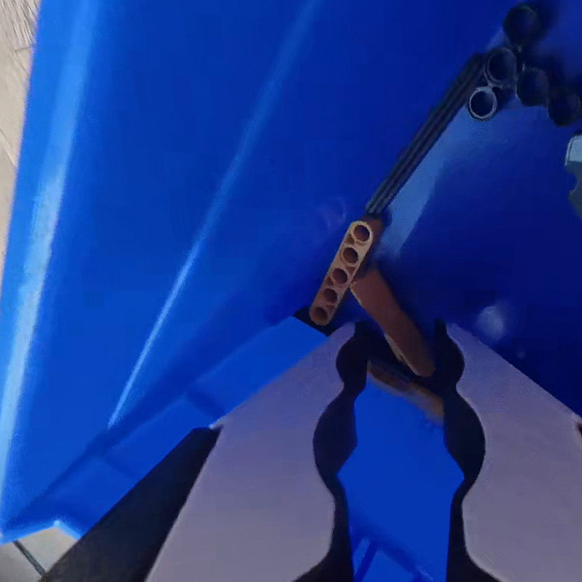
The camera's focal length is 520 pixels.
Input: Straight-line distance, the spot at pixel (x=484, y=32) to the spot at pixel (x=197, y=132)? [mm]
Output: Around 75 millimetres.
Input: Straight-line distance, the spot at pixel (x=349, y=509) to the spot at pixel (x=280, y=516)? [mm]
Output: Around 77 millimetres.
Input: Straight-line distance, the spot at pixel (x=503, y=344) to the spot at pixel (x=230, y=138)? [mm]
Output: Around 106 millimetres.
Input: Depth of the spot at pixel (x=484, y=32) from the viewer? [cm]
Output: Estimated at 11.1 centimetres.
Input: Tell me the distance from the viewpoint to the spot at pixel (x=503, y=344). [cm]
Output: 14.5 centimetres, roughly.
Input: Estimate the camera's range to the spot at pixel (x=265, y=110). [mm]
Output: About 72 millimetres.
